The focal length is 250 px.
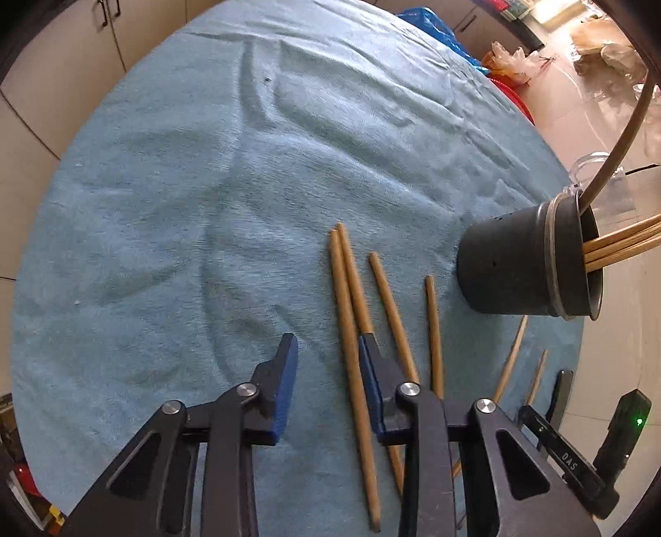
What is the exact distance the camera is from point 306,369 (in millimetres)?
132

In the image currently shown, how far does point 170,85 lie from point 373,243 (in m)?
0.189

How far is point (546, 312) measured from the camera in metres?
0.115

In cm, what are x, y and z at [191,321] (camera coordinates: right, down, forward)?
(-7.1, 2.4, 11.6)

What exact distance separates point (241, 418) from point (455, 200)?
0.665 feet

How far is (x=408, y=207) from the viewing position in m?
0.163

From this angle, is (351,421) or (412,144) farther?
(412,144)

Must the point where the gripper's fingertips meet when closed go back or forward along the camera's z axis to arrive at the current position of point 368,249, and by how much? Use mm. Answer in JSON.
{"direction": "forward", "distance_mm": 20}

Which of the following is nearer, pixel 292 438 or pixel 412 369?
pixel 292 438

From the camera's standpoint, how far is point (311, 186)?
144mm

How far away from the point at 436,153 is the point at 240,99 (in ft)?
0.519

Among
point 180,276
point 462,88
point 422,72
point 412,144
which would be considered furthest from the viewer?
point 462,88

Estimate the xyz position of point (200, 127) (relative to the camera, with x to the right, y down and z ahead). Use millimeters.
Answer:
(-81, -93, 125)

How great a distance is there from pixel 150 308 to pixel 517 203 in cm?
33.6

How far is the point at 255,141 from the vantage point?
5.35 inches

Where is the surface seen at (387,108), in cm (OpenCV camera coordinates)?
(4.8, -13.7, 17.2)

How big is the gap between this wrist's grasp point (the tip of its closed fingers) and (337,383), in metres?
0.028

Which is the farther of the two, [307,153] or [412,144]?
[412,144]

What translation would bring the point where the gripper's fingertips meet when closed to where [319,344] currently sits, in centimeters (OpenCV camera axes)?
(-0.5, 0.3, 0.5)

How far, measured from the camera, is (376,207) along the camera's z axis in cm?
15.6

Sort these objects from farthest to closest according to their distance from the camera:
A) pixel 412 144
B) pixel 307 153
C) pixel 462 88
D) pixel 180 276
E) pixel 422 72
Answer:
1. pixel 462 88
2. pixel 422 72
3. pixel 412 144
4. pixel 307 153
5. pixel 180 276

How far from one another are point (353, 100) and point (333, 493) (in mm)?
287

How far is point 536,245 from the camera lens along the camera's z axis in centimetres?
10.7

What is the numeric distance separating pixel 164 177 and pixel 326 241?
0.104 meters

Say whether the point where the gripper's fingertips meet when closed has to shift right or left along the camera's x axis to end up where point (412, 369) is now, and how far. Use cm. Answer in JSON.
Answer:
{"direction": "right", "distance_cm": 5.3}

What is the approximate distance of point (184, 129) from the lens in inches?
4.79

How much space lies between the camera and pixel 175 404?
0.064 meters
